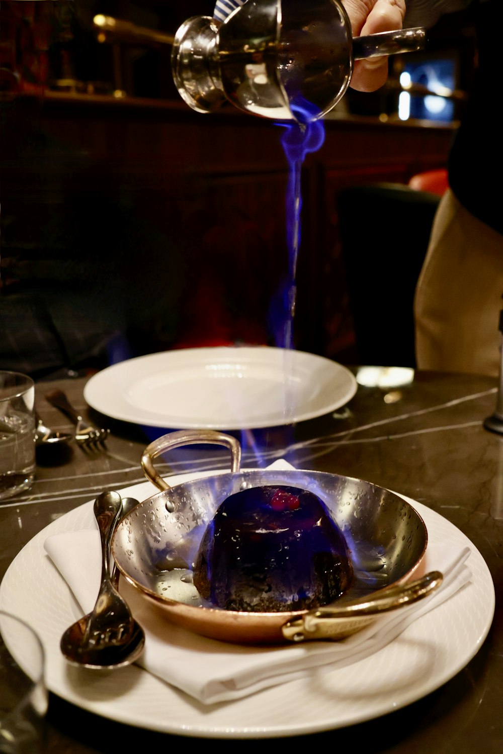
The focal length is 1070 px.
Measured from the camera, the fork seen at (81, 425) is 93 centimetres away.
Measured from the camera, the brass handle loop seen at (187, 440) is 74 centimetres away.
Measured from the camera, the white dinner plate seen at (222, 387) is 109 centimetres away.
